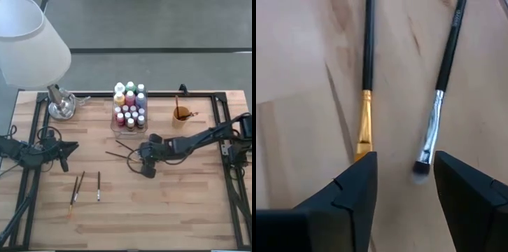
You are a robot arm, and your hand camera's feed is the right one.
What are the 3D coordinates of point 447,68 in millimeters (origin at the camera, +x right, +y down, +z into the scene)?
(38, -34, 132)

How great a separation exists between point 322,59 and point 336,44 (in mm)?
13

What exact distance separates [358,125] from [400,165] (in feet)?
0.103

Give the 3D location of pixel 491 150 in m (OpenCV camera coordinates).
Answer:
(0.060, 0.014, 0.124)

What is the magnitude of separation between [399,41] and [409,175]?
0.263ft

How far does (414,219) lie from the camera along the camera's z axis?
115mm

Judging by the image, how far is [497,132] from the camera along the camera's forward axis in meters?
0.126

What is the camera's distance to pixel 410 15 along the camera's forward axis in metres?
0.145

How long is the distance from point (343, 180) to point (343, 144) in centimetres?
4.9

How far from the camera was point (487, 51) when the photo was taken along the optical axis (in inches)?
5.48

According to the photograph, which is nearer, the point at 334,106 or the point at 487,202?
the point at 487,202

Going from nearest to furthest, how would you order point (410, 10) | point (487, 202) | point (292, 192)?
point (487, 202)
point (292, 192)
point (410, 10)

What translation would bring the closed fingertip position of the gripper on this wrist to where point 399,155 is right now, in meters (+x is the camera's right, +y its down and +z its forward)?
(-0.005, -0.002, 0.013)

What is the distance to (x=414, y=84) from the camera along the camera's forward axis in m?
0.132

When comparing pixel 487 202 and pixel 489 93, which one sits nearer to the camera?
pixel 487 202

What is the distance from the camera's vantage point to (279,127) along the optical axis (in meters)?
0.125

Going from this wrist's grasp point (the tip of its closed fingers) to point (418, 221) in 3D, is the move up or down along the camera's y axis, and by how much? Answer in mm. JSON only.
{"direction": "down", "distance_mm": 30}

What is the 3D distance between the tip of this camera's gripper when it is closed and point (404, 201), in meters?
0.022

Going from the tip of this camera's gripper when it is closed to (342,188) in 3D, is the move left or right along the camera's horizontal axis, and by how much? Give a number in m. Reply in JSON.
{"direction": "left", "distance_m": 0.026}

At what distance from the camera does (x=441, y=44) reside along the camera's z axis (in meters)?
0.140

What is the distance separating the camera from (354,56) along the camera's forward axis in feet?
0.448

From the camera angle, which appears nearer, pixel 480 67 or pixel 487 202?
pixel 487 202

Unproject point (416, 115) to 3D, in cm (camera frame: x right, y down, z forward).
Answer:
(1.9, -0.6, 12.8)

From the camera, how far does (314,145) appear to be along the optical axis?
4.83 inches

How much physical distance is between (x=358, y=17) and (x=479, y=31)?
0.254 ft

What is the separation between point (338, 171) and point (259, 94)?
6.3cm

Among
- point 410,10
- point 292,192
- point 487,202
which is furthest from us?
point 410,10
